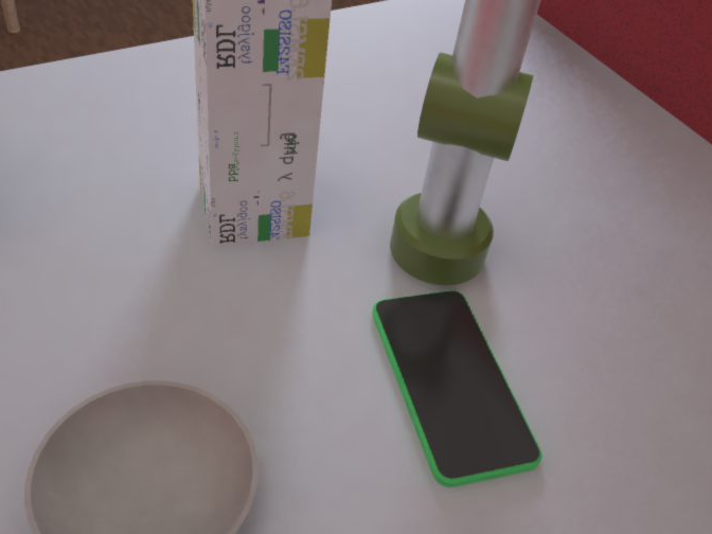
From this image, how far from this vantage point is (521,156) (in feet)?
2.28

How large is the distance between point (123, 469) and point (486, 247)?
0.28 metres

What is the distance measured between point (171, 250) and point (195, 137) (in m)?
0.14

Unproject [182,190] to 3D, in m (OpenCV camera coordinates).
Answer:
(-0.135, -0.060, 0.614)

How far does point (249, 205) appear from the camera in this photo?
0.56 meters

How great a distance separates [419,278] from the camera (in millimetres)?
568

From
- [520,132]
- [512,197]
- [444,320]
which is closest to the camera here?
[444,320]

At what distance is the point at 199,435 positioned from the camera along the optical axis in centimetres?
45.3

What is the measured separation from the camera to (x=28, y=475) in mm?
404

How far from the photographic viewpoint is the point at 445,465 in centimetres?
46.0

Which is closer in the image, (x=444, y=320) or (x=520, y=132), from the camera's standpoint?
(x=444, y=320)

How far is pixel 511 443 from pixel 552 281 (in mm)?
158

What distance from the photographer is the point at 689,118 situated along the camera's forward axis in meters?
0.76

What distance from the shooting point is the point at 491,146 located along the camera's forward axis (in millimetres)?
488

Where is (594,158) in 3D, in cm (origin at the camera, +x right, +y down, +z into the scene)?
(21.5, -9.8, 70.5)

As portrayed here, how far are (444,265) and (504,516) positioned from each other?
0.18 metres

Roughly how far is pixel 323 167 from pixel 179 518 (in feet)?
1.06

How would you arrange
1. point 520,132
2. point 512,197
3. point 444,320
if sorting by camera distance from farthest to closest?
point 520,132 > point 512,197 > point 444,320

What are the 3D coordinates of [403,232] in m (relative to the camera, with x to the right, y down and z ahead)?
(0.034, -0.025, 0.560)

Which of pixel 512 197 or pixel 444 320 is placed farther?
pixel 512 197

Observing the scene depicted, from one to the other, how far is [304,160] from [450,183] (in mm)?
101

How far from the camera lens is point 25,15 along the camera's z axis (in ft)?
6.39
